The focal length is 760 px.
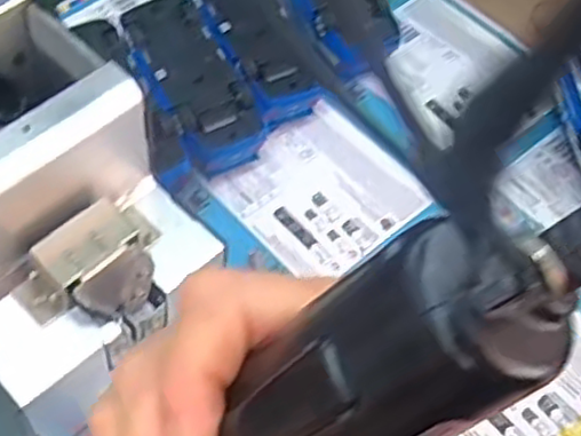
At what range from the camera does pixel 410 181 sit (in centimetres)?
50.5

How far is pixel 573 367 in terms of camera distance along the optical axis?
17.35 inches

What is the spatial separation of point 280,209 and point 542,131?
18.6cm

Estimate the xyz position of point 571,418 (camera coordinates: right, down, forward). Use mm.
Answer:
(145, 106, 425)

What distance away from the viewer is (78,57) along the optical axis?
1.149ft

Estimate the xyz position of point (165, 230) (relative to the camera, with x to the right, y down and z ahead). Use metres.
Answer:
(-0.062, 0.006, 0.364)

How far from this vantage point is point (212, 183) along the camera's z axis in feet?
1.589

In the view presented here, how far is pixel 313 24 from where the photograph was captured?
1.727 feet

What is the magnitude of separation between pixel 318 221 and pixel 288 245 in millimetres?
26

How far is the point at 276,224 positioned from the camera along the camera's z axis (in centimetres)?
47.2

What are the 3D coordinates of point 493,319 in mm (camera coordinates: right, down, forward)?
(34, 18, 137)

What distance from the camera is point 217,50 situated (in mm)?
492

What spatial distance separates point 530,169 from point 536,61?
8.1cm

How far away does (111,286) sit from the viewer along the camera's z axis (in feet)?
1.108

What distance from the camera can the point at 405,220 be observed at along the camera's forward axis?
0.483 metres

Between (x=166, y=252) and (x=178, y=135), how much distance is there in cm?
11.8
